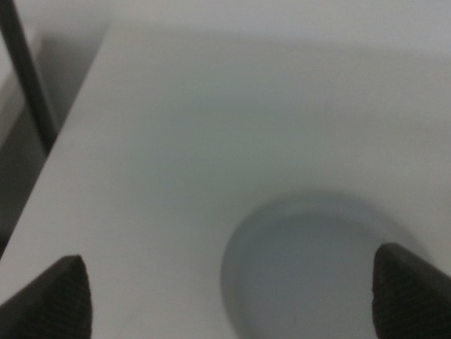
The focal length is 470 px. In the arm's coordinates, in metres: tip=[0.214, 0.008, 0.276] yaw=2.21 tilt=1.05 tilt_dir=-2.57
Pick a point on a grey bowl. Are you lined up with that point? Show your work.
Grey bowl: pixel (310, 266)
Spot straight below the gripper: below the picture
Offset right in the picture ≈ 0.097 m
Offset up in the picture ≈ 0.132 m
Picture right, in the arm's axes = (cos(yaw), sin(yaw)) = (cos(2.21), sin(2.21)) = (-0.597, 0.803)
Picture up, in the arm's axes = (-sin(yaw), cos(yaw)) = (-0.803, -0.597)
Move = offset right · picture right + offset up · picture up = 0.097 · (-0.597, 0.803) + 0.132 · (-0.803, -0.597) = (-0.164, -0.001) m
New position = tip + move = (0.214, 0.008) + (-0.164, -0.001) = (0.050, 0.007) m
Distance to move = √((-0.164)² + (-0.001)²) = 0.164 m
Lined up (within 0.02 m)? 0.164 ≥ 0.02, so no
